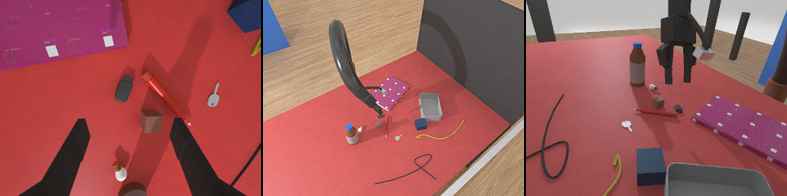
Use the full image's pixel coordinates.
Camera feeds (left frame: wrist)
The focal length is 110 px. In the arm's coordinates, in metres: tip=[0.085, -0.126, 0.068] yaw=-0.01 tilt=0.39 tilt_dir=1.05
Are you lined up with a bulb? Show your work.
Bulb: pixel (119, 171)
Spot straight below the gripper: (119, 102)
Error right in the picture ~ -0.005 m
Error up in the picture ~ -0.113 m
Picture right, in the arm's axes = (cos(yaw), sin(yaw)) = (cos(-0.01), sin(-0.01)) = (1.000, -0.010)
Picture up, in the arm's axes = (-sin(yaw), cos(yaw)) = (0.010, 1.000)
Move = error right * picture right + error up * picture up = -0.005 * (1.000, -0.010) + (-0.113) * (0.010, 1.000) = (-0.006, -0.113) m
New position = tip + move = (0.085, -0.126) + (-0.006, -0.113) = (0.079, -0.239) m
Length of the move = sqrt((-0.006)**2 + (-0.113)**2) = 0.113 m
Lined up (within 0.02 m)? 0.113 >= 0.02, so no
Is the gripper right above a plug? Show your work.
Plug: pixel (124, 89)
Spot straight below the gripper: (119, 102)
Error right in the picture ~ 0.007 m
Error up in the picture ~ 0.021 m
Picture right, in the arm's axes = (cos(yaw), sin(yaw)) = (cos(-0.01), sin(-0.01)) = (1.000, -0.010)
Picture up, in the arm's axes = (-sin(yaw), cos(yaw)) = (0.010, 1.000)
Move = error right * picture right + error up * picture up = 0.007 * (1.000, -0.010) + 0.021 * (0.010, 1.000) = (0.007, 0.021) m
New position = tip + move = (0.085, -0.126) + (0.007, 0.021) = (0.092, -0.105) m
Length of the move = sqrt(0.007**2 + 0.021**2) = 0.022 m
Lined up (within 0.02 m)? 0.022 >= 0.02, so no
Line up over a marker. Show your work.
Marker: pixel (164, 94)
Spot straight below the gripper: (119, 102)
Error right in the picture ~ 0.066 m
Error up in the picture ~ 0.012 m
Picture right, in the arm's axes = (cos(yaw), sin(yaw)) = (cos(-0.01), sin(-0.01)) = (1.000, -0.010)
Picture up, in the arm's axes = (-sin(yaw), cos(yaw)) = (0.010, 1.000)
Move = error right * picture right + error up * picture up = 0.066 * (1.000, -0.010) + 0.012 * (0.010, 1.000) = (0.066, 0.011) m
New position = tip + move = (0.085, -0.126) + (0.066, 0.011) = (0.151, -0.115) m
Length of the move = sqrt(0.066**2 + 0.011**2) = 0.067 m
Lined up to begin with (within 0.02 m)? 0.067 >= 0.02, so no
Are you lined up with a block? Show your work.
Block: pixel (150, 121)
Spot straight below the gripper: (119, 102)
Error right in the picture ~ 0.042 m
Error up in the picture ~ -0.024 m
Picture right, in the arm's axes = (cos(yaw), sin(yaw)) = (cos(-0.01), sin(-0.01)) = (1.000, -0.010)
Picture up, in the arm's axes = (-sin(yaw), cos(yaw)) = (0.010, 1.000)
Move = error right * picture right + error up * picture up = 0.042 * (1.000, -0.010) + (-0.024) * (0.010, 1.000) = (0.042, -0.024) m
New position = tip + move = (0.085, -0.126) + (0.042, -0.024) = (0.127, -0.150) m
Length of the move = sqrt(0.042**2 + (-0.024)**2) = 0.048 m
Lined up (within 0.02 m)? 0.048 >= 0.02, so no
